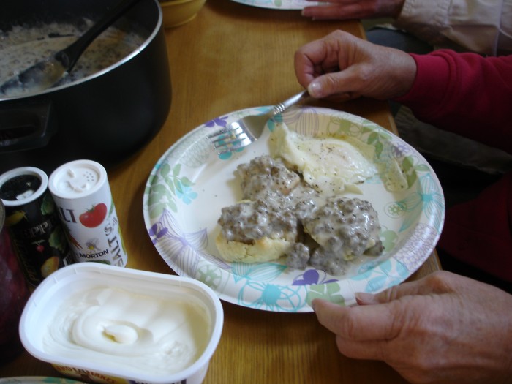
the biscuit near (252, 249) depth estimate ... 53.2 cm
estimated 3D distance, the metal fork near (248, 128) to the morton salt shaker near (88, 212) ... 22.1 cm
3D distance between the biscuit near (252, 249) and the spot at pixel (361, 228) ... 8.9 cm
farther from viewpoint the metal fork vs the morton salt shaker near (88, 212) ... The metal fork
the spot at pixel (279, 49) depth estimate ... 77.4 cm
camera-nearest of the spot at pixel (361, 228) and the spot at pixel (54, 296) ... The spot at pixel (54, 296)
